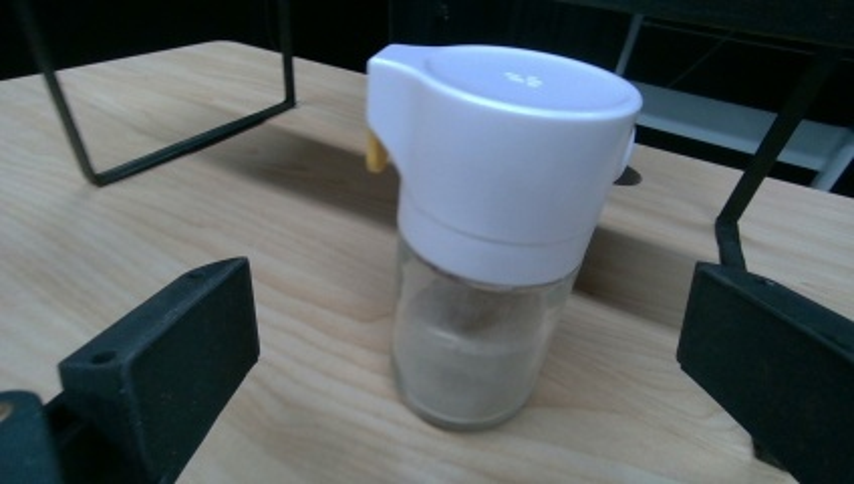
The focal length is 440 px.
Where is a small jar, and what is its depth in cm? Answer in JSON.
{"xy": [472, 327], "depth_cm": 9.7}
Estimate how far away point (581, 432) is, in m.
0.123
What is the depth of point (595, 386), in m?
0.135
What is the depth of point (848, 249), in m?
0.208
